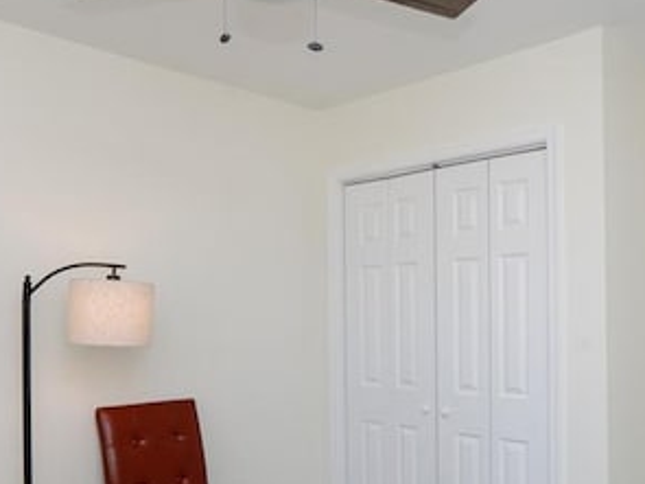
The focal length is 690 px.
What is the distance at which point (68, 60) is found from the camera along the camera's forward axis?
308 cm

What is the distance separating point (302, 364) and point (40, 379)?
4.16ft

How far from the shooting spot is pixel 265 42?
2972 mm

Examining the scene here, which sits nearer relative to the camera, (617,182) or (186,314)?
(617,182)

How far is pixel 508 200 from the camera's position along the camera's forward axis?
296 cm

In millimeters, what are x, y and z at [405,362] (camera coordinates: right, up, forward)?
(421, -603, 3380)

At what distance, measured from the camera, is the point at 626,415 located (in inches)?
101

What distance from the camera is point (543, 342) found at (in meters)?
2.78

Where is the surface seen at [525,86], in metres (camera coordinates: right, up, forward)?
(0.87, 0.66, 2.88)

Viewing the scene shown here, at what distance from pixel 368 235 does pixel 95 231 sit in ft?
4.18

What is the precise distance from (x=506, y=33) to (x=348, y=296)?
5.25 ft

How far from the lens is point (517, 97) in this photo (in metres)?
2.91

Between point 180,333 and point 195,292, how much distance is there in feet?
0.67

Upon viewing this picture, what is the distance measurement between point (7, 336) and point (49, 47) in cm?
113

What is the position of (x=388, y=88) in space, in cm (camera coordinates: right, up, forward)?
(34, 75, 349)

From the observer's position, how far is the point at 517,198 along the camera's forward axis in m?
2.93

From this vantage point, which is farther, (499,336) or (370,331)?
(370,331)

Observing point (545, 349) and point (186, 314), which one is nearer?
point (545, 349)

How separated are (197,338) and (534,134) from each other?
178 centimetres

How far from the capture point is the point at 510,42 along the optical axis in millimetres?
2821

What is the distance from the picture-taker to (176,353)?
10.6 feet
